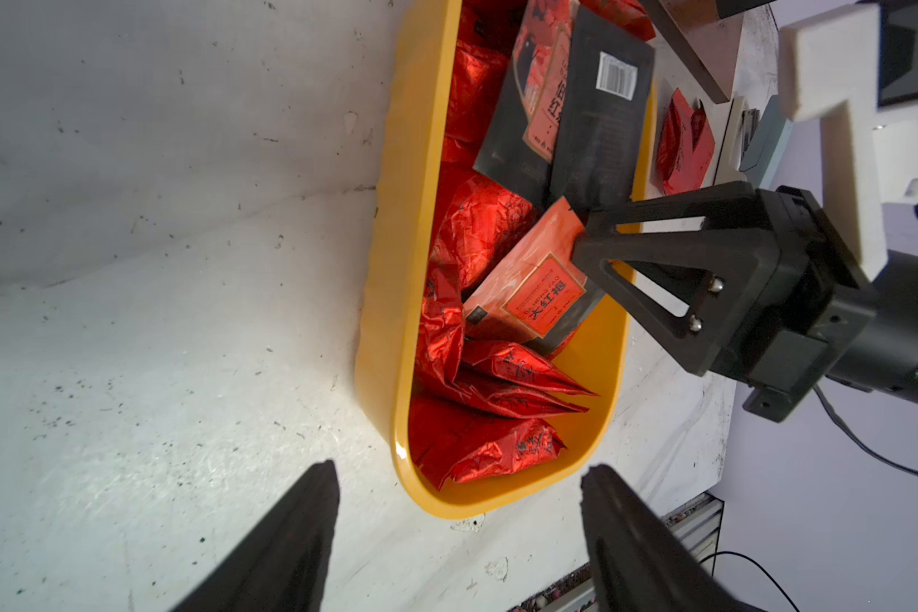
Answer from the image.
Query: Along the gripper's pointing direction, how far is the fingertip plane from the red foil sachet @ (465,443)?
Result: Something like 0.055m.
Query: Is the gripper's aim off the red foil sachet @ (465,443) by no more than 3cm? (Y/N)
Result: N
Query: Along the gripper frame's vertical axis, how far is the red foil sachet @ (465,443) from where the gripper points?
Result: Shift 0.051m down.
